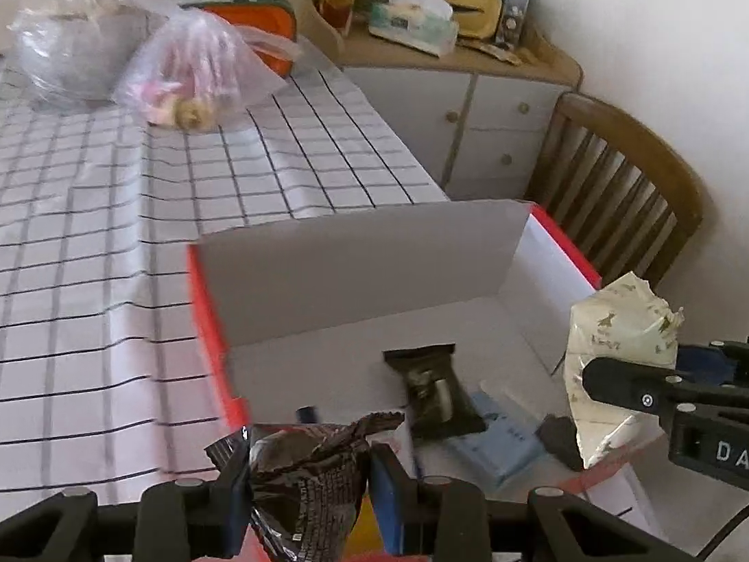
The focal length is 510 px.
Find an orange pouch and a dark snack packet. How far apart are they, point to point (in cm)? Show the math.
Orange pouch: at (260, 21), depth ~ 60.5 cm
Dark snack packet: at (431, 390), depth ~ 34.6 cm
Offset in the image plane ~ 49.0 cm
Depth offset = 60.5 - 34.6 = 25.9 cm
Straight-line distance = sqrt(offset in the image plane**2 + depth offset**2) = sqrt(49.0**2 + 25.9**2) = 55.4 cm
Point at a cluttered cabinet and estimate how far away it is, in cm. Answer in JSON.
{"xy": [475, 83], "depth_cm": 88.6}
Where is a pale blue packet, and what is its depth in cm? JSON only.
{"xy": [499, 440], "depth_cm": 33.5}
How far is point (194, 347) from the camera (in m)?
0.390
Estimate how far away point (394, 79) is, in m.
0.837
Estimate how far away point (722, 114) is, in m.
0.629
